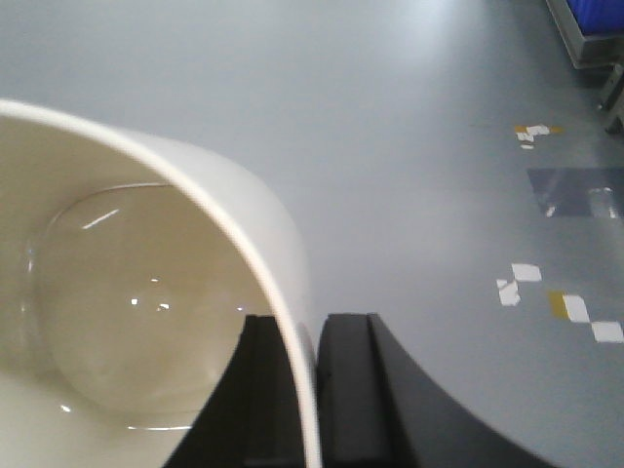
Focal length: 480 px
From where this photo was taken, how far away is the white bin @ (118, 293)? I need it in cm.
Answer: approximately 17.7 centimeters
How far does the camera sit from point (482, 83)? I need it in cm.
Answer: approximately 163.0 centimeters
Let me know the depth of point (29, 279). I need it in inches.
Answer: approximately 6.5 inches
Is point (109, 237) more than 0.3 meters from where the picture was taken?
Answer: no
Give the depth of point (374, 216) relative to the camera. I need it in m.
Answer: approximately 1.360 meters
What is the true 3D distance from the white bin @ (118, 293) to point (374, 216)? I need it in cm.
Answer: approximately 120.9 centimeters
